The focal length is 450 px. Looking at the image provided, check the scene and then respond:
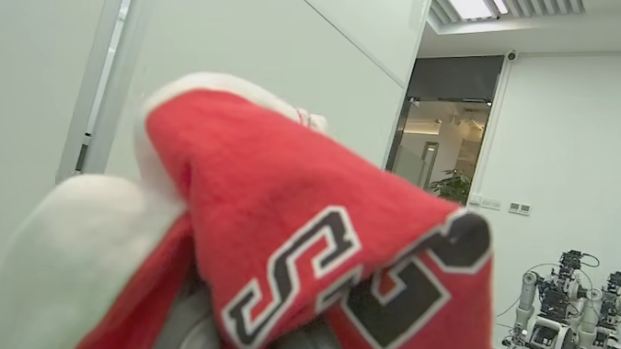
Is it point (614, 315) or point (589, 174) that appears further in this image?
point (589, 174)

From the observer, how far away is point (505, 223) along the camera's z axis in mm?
4421

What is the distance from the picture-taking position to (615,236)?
3.961m

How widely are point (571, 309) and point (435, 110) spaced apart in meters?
2.905

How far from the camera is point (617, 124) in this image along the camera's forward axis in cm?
420.5

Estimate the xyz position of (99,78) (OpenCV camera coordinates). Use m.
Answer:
(-0.356, -0.167, 0.733)

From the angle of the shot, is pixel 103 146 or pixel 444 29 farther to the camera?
pixel 444 29

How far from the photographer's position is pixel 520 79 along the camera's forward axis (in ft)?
15.761

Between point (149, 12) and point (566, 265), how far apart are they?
9.419ft

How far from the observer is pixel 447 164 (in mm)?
5047

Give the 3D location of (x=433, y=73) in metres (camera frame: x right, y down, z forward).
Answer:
(1.351, -1.116, 5.405)

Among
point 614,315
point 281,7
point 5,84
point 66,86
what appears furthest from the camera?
point 614,315

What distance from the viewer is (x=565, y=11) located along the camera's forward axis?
14.259 ft

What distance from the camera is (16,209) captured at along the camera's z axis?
0.640 metres

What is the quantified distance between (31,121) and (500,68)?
16.388 ft

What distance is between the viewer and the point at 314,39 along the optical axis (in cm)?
120.3

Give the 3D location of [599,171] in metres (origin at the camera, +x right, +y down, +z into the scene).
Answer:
(2.395, -0.017, 4.171)

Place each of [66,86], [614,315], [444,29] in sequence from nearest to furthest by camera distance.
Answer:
[66,86]
[614,315]
[444,29]

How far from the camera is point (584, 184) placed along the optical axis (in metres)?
4.207

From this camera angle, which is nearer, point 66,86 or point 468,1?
point 66,86

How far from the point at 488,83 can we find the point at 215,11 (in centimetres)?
457.8

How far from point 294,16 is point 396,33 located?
0.522 meters

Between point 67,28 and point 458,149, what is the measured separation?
4.745m
